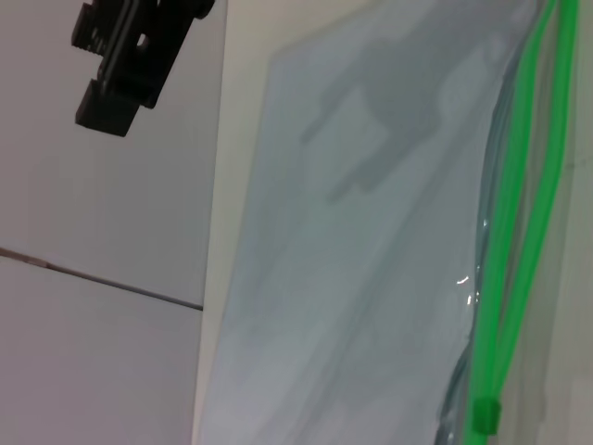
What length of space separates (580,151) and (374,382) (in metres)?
0.139

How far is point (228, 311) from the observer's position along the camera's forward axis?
38.9cm

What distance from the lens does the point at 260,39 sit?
18.91 inches

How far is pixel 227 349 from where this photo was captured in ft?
1.234

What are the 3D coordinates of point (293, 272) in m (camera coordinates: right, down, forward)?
(0.002, 0.029, 0.350)

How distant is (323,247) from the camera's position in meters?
0.336

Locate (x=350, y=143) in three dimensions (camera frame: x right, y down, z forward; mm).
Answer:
(37, -50, 348)

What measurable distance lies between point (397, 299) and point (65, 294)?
20.7 cm

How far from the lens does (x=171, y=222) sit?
0.426 m

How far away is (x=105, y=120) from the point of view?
160 millimetres

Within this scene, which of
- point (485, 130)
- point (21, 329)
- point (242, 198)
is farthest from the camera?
point (242, 198)

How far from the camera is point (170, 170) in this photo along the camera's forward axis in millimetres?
438

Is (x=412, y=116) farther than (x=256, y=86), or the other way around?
(x=256, y=86)

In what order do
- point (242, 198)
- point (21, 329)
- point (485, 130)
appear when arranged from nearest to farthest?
point (485, 130)
point (21, 329)
point (242, 198)

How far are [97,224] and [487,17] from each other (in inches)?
10.62

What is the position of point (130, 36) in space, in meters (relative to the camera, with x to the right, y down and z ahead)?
(-0.040, -0.048, 0.144)

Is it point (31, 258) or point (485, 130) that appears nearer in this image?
point (485, 130)

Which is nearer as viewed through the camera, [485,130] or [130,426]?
[485,130]

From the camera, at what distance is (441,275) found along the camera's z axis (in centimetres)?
26.7

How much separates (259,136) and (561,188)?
0.242 meters

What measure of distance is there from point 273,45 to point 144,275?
0.694 ft

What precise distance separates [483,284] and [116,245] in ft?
0.809

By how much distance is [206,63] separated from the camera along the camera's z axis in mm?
502
